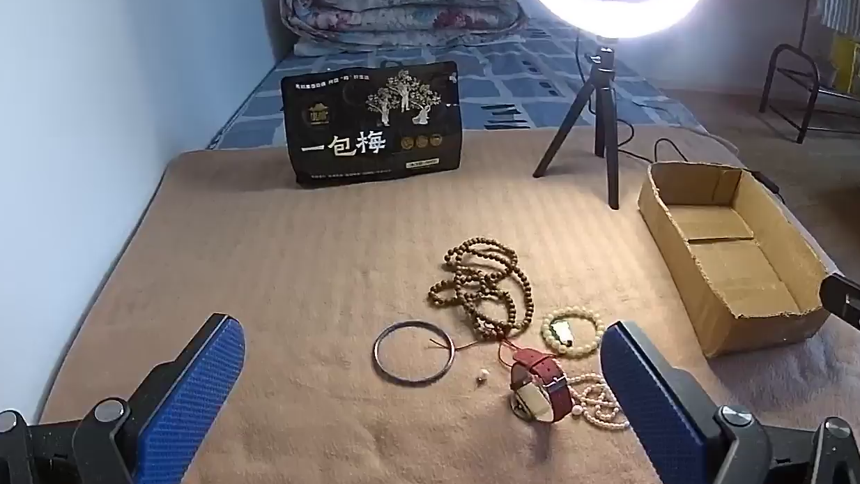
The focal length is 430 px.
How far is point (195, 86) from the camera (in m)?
0.72
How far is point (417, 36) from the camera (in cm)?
119.4
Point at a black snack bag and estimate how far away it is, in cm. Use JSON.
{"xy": [356, 124], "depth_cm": 56.1}
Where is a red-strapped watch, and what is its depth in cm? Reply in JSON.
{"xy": [530, 369], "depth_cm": 28.5}
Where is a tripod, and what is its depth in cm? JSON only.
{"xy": [600, 80], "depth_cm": 49.9}
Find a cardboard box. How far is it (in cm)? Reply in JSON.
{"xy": [748, 275], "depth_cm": 38.6}
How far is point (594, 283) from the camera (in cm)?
41.6
